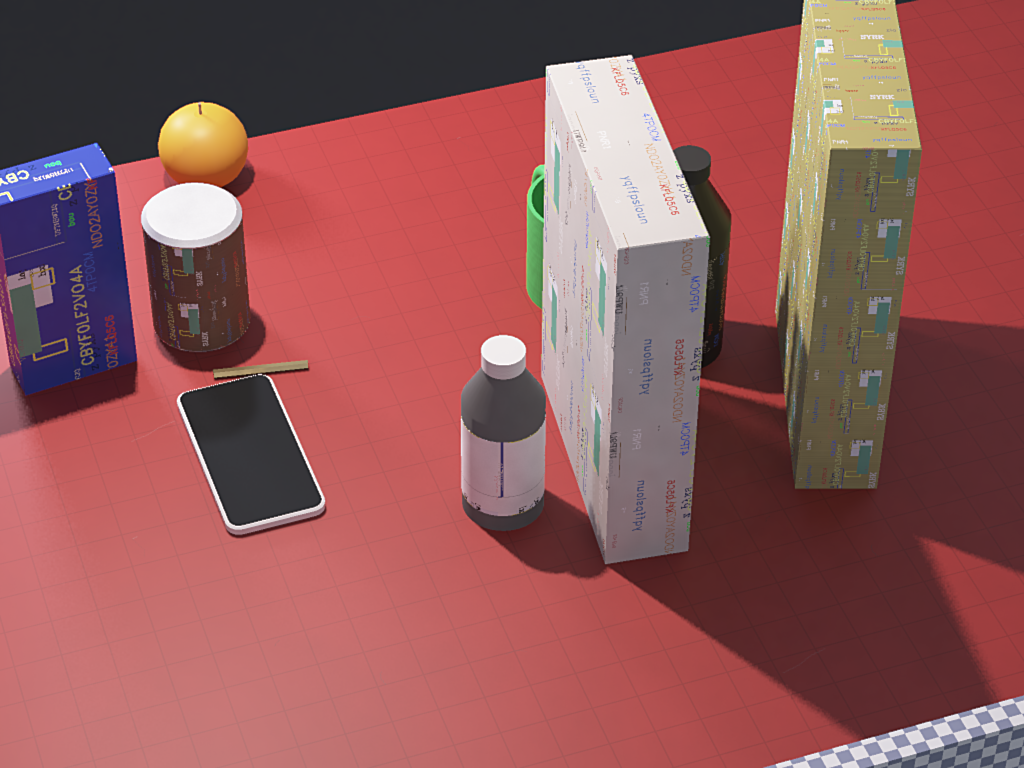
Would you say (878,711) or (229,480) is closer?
(878,711)

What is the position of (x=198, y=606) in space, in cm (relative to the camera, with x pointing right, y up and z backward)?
(-21.5, -15.2, -188.4)

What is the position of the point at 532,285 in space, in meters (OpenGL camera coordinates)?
(0.016, 0.075, -2.108)

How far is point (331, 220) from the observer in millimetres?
2189

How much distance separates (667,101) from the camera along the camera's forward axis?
230.6 cm

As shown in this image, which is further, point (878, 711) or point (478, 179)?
point (478, 179)

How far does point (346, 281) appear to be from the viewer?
7.003 feet

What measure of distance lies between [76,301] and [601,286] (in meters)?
0.433

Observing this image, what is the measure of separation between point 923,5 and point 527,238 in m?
0.520

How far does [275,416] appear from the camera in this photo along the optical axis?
201.1cm

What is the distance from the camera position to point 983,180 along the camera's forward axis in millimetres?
2230

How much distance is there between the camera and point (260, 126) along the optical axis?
3.497m

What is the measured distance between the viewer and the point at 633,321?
176.4cm

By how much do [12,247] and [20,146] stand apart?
155.7 cm

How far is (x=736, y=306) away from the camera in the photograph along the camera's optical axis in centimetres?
211.5

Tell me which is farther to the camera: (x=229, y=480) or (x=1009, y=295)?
(x=1009, y=295)

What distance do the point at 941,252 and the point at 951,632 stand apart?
40.2 cm

